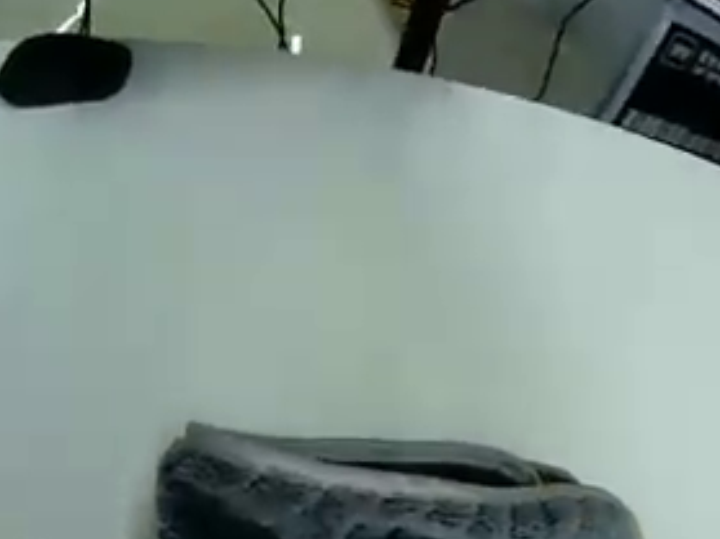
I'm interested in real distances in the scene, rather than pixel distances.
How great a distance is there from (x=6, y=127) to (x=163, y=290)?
180mm

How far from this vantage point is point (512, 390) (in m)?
0.26

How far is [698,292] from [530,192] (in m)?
0.15

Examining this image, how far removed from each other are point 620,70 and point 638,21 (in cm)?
21.2

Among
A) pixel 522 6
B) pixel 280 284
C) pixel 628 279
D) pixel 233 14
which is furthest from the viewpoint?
pixel 233 14

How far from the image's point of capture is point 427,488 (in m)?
0.14

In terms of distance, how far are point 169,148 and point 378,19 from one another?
2.09 metres

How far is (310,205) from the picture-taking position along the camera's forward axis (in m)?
0.30

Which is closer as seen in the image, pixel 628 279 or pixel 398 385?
pixel 398 385

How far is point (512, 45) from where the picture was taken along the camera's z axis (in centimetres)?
168.5

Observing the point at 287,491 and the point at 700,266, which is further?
the point at 700,266

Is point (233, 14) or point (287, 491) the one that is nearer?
point (287, 491)

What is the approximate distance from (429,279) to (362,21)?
2.11m

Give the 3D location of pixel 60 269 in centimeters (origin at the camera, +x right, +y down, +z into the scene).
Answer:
(-14.7, -0.2, 23.8)

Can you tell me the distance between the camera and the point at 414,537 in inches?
5.58

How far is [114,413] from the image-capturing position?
0.20 meters

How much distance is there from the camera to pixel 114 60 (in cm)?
33.0

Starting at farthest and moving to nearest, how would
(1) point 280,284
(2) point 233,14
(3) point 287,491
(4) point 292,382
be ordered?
(2) point 233,14 > (1) point 280,284 > (4) point 292,382 > (3) point 287,491

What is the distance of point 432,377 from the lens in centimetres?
25.0

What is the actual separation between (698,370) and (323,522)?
0.932 feet

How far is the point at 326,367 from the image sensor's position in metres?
0.24

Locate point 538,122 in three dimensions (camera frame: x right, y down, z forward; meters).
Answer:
(0.152, -0.128, 0.438)

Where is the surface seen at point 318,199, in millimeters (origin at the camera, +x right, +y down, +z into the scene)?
(-24, -40, 309)
